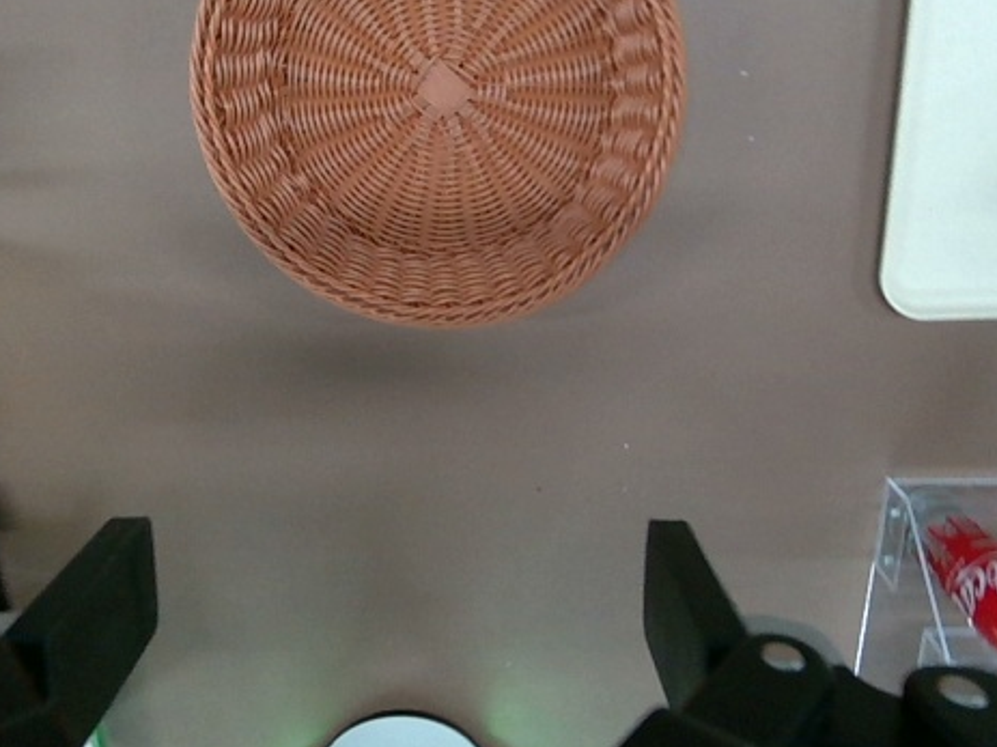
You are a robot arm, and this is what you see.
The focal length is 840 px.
Along the gripper's pointing direction, how far is the fingertip plane from the round wicker basket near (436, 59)?

39.0 cm.

From the end effector's own viewpoint, up or down to point at the round wicker basket?

Up.

